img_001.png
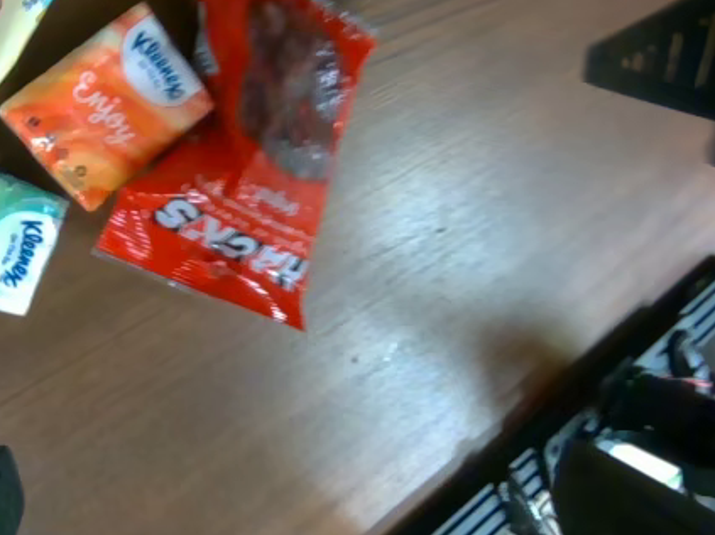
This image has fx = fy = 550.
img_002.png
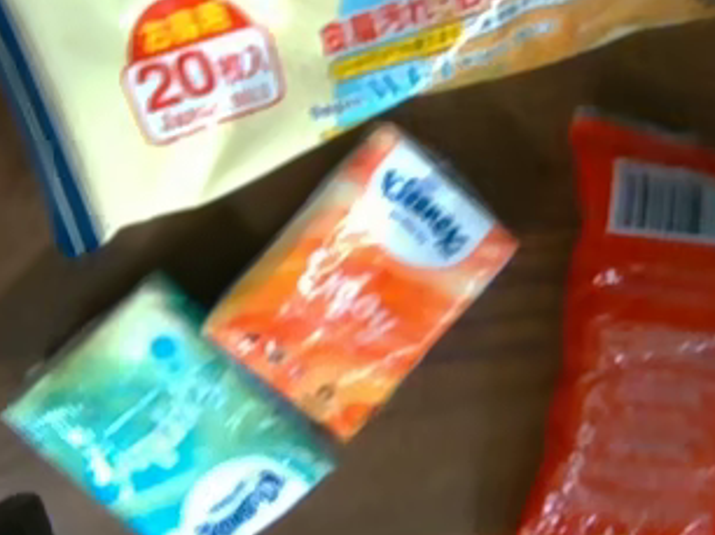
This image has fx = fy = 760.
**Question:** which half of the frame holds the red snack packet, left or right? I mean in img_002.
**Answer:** right

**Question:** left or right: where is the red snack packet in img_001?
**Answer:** left

